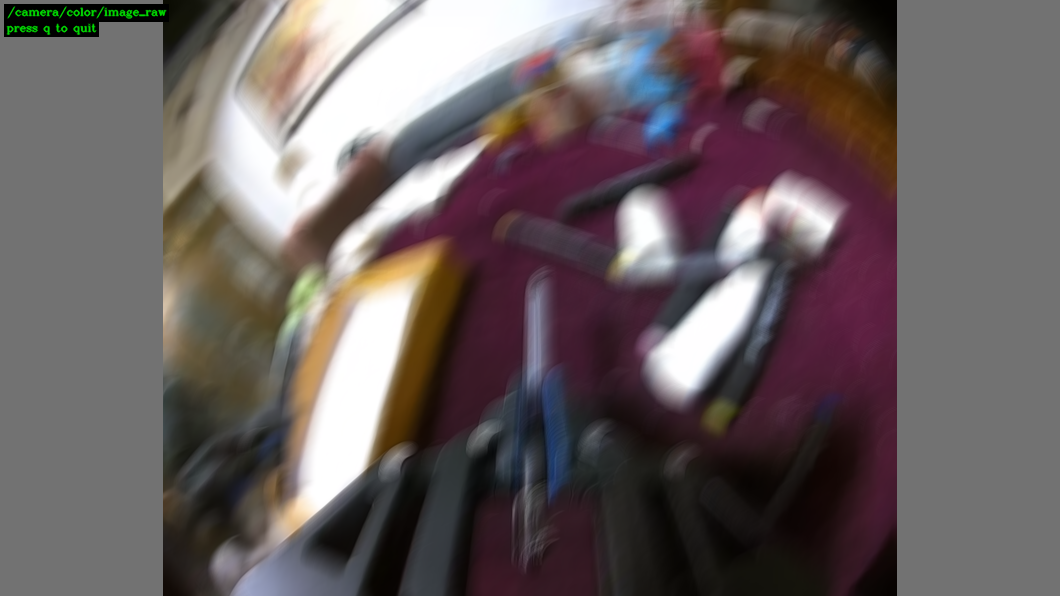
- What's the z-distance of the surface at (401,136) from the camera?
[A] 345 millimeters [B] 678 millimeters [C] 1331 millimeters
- C
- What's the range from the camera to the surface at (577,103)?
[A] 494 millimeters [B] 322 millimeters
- B
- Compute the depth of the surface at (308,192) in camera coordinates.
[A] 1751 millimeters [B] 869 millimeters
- A
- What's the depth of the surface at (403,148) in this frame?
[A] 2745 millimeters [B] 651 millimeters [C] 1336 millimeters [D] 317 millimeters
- C
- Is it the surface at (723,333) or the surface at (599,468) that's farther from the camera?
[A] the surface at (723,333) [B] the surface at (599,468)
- A
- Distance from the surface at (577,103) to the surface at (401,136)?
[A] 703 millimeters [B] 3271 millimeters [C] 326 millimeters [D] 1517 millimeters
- D
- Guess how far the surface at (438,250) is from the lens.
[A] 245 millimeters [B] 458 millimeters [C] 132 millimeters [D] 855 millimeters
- A
